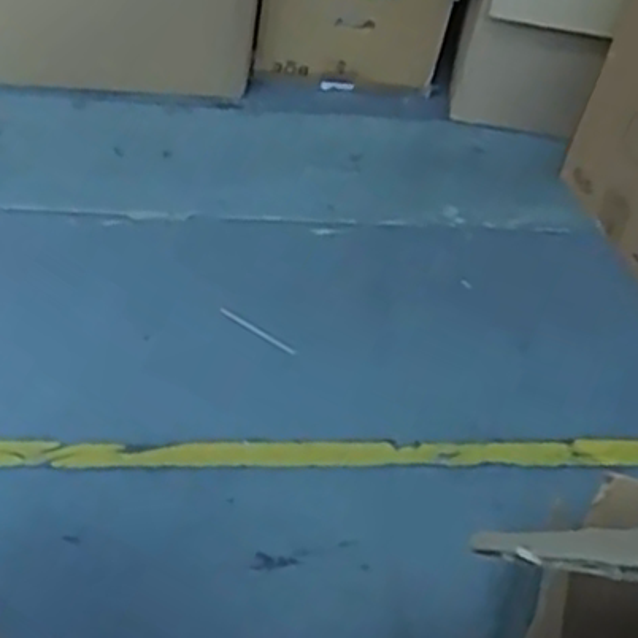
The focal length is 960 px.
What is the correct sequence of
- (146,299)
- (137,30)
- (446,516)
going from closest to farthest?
1. (446,516)
2. (146,299)
3. (137,30)

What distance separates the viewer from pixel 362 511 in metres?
1.183

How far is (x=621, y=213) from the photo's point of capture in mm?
1604

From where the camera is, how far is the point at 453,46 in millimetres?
1678

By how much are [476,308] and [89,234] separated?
0.621 metres

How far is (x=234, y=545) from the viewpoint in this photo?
3.757ft

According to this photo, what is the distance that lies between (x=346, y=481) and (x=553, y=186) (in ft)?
2.473

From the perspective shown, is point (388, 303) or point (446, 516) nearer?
point (446, 516)

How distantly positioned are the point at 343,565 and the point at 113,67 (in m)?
0.925

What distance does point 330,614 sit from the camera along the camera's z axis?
1.111 meters

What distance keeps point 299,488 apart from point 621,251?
72.4 cm

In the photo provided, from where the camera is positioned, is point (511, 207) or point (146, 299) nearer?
point (146, 299)

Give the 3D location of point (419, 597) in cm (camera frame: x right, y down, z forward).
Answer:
(11.0, 30.6, 110.8)

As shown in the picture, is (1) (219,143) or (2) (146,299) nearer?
(2) (146,299)

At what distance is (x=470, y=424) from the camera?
4.735 ft

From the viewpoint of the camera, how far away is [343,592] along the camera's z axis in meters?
1.119

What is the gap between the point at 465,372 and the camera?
4.887 feet

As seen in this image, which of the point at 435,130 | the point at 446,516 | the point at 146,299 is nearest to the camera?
the point at 446,516

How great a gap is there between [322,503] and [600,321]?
657 mm

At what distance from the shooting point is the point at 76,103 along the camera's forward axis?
64.36 inches

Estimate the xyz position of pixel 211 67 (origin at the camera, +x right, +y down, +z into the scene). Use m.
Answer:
(-0.186, -0.439, 1.644)

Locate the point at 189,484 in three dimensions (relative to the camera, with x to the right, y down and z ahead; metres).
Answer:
(-0.158, 0.201, 1.184)

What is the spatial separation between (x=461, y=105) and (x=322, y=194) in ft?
1.054
